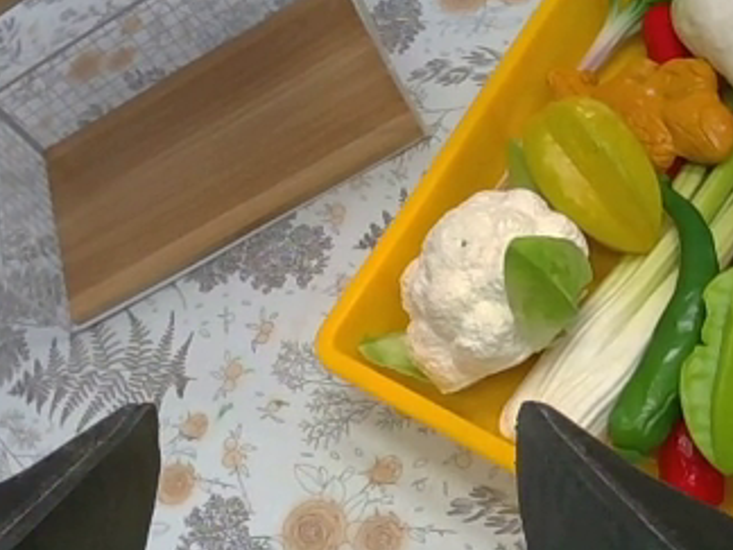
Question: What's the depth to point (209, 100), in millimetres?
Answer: 709 millimetres.

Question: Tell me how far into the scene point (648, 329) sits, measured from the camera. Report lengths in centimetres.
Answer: 46.0 centimetres, roughly.

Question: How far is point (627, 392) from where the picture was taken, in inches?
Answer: That's 16.8 inches.

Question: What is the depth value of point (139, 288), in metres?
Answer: It's about 0.646 metres away.

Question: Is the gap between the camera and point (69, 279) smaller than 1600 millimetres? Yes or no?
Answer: Yes

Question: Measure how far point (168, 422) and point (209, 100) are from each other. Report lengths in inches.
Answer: My estimate is 10.4 inches.

